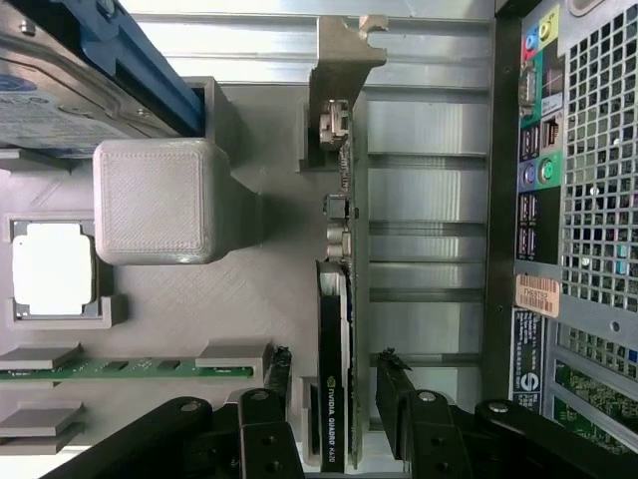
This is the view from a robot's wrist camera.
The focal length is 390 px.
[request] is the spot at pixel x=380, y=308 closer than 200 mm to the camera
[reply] No
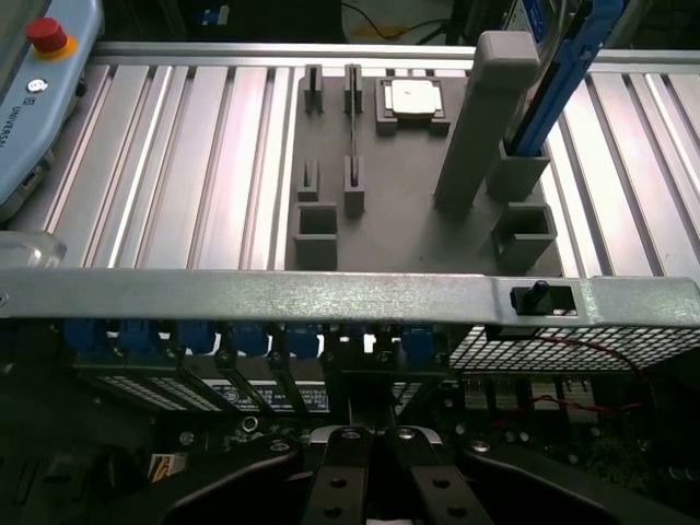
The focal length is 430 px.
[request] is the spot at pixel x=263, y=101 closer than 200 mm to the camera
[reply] No
